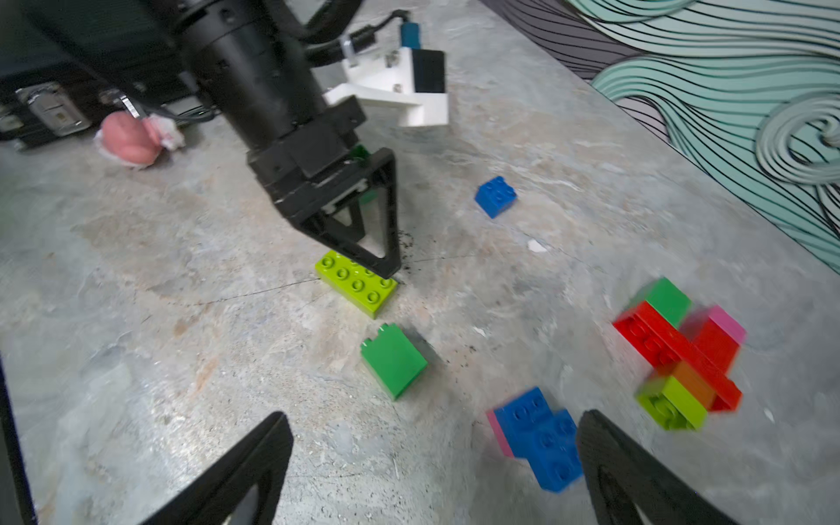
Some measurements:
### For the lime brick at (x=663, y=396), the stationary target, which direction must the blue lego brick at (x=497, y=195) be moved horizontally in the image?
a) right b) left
a

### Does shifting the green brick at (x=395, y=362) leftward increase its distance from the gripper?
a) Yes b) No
a

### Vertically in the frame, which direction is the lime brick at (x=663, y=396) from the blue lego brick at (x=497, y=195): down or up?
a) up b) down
b

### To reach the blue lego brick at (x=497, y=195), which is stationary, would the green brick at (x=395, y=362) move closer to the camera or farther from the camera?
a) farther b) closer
a

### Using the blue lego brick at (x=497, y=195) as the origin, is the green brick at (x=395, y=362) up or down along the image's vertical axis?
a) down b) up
a

